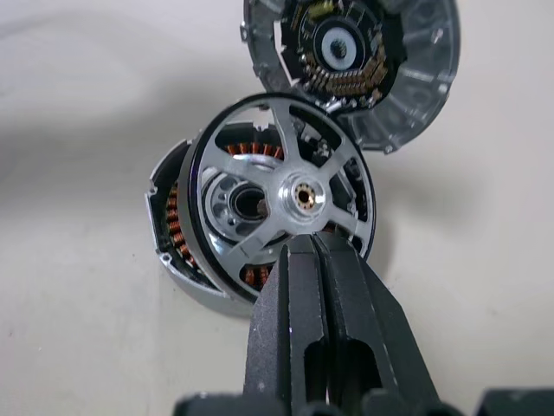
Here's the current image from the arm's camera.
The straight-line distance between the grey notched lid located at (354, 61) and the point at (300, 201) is 64 mm.
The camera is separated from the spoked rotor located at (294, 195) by 123 mm.
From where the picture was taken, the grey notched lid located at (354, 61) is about 140 mm away.
